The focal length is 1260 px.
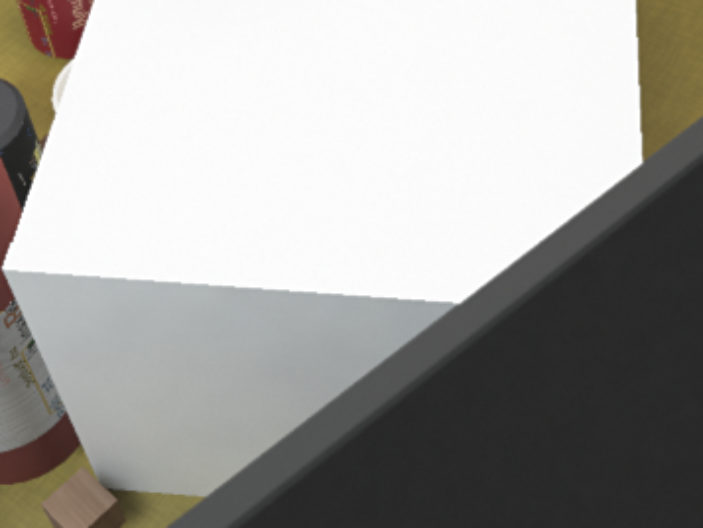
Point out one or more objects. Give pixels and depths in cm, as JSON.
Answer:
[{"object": "cube", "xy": [83, 513], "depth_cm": 68.1}]

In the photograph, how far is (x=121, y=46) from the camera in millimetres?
604

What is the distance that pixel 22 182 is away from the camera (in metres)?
0.735

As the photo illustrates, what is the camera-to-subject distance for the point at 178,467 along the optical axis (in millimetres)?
686

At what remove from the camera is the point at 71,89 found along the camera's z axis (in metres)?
0.590

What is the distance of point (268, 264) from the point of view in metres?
0.532

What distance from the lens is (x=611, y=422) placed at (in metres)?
0.344
